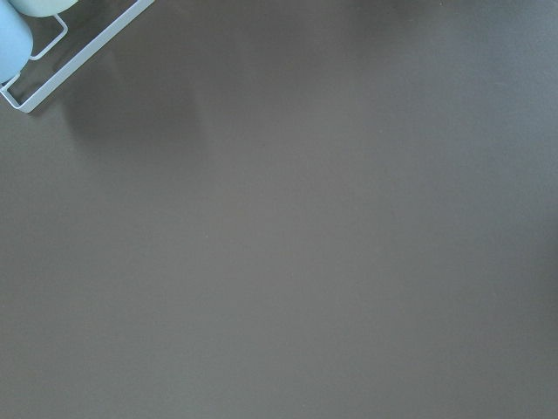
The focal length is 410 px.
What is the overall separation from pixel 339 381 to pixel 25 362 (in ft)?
0.936

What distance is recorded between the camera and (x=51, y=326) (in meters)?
0.369

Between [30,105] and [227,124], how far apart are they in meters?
0.181

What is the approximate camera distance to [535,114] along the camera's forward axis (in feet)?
1.191

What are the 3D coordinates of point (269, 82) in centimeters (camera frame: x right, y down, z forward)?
(-0.9, -11.8, 37.1)

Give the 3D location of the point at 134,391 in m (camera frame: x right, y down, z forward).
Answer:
(-0.130, 0.161, 0.364)

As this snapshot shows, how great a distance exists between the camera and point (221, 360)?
0.363 metres

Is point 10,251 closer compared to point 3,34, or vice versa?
point 3,34

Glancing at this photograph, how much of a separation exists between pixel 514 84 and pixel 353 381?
30.3 centimetres

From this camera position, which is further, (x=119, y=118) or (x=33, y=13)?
(x=119, y=118)

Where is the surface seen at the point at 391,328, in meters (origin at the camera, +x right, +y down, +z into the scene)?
(0.100, 0.103, 0.359)

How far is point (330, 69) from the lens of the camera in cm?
37.0

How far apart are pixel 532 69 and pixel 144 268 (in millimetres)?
395

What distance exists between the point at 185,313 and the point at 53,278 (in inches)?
4.95

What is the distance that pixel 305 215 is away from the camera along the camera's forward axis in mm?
366

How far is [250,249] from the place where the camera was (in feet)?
1.201

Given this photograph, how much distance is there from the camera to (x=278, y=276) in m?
0.364

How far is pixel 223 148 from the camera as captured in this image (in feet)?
1.215

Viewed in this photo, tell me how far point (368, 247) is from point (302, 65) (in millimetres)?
176

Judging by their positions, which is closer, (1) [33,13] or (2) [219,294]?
(1) [33,13]

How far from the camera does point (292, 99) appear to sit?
0.370m
